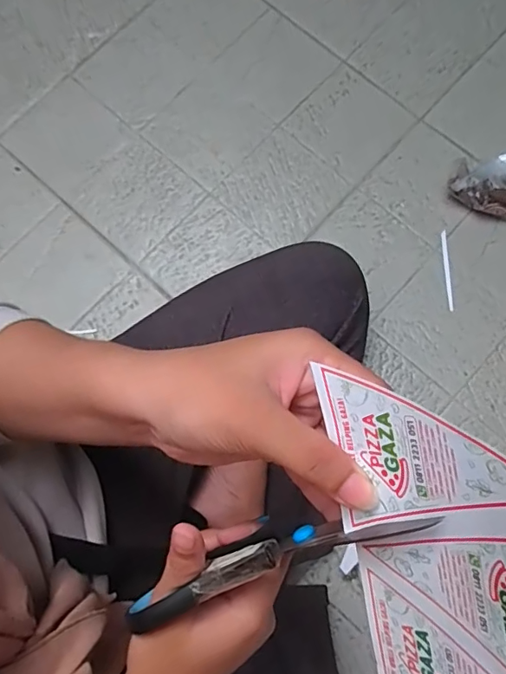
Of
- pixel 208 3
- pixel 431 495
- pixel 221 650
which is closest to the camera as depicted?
pixel 431 495

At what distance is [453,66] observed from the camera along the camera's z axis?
0.681 m

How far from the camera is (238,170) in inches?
26.26

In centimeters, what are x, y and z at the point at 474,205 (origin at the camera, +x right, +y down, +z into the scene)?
(27.6, -16.0, 60.3)

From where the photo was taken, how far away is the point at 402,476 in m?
0.163

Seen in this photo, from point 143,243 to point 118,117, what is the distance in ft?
0.594

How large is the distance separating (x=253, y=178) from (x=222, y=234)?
0.285 ft

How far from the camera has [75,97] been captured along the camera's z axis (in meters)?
0.718

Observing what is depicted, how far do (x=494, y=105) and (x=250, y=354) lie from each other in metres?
0.642

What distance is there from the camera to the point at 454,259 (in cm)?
60.9

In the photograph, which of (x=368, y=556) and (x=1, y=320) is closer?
(x=368, y=556)

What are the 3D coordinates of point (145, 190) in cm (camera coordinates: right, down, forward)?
(-13.5, -18.9, 67.0)

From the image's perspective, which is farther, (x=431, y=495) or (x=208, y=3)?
(x=208, y=3)

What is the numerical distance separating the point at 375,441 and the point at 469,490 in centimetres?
3.7

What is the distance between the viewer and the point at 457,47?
68.4 cm

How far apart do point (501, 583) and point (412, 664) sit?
68 mm

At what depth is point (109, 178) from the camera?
0.678 m

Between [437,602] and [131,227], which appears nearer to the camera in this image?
[437,602]

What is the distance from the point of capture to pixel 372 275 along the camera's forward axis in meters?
0.617

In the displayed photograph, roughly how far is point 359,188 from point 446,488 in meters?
0.560

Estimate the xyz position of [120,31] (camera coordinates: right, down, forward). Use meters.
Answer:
(-0.180, -0.422, 0.734)

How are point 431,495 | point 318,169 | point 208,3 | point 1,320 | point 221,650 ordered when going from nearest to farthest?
point 431,495, point 221,650, point 1,320, point 318,169, point 208,3

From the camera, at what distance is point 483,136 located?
2.112ft
